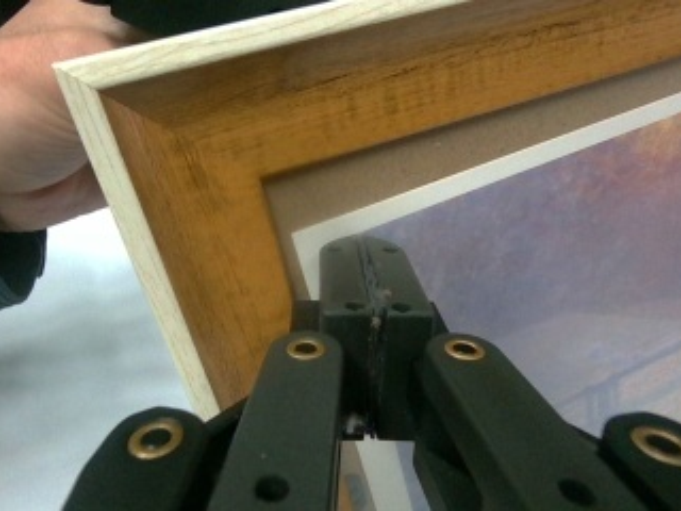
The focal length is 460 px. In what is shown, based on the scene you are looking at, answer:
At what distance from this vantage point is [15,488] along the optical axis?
20.7cm

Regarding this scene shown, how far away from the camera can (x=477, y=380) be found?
0.066 meters

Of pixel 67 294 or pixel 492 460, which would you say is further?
pixel 67 294

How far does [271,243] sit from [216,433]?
0.047 m

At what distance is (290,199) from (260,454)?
2.37 inches

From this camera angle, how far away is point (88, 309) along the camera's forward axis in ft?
0.933

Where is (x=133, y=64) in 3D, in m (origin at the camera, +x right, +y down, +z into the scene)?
(-0.034, -0.031, 0.073)

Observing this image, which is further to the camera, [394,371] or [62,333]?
[62,333]

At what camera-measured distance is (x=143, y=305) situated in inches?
11.25

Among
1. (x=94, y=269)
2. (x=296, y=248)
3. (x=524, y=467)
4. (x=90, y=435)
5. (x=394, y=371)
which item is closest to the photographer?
(x=524, y=467)

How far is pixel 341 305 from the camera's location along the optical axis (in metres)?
0.081

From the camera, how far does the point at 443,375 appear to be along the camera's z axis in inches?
2.65

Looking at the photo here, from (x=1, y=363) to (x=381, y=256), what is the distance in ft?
0.886

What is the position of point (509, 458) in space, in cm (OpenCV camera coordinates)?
(1.9, 2.3, 5.3)

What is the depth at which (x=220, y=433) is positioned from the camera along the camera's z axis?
6.2 cm

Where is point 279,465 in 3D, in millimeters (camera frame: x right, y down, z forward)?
(-7, 23, 51)

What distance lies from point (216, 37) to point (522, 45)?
0.089m

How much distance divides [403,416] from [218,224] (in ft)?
0.169

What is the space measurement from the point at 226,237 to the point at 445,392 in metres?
0.053

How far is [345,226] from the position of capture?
11.5 centimetres

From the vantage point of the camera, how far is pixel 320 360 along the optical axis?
0.070 meters

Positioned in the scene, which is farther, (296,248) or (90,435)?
(90,435)

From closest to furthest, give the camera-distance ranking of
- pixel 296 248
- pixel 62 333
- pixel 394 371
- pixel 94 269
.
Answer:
pixel 394 371, pixel 296 248, pixel 62 333, pixel 94 269
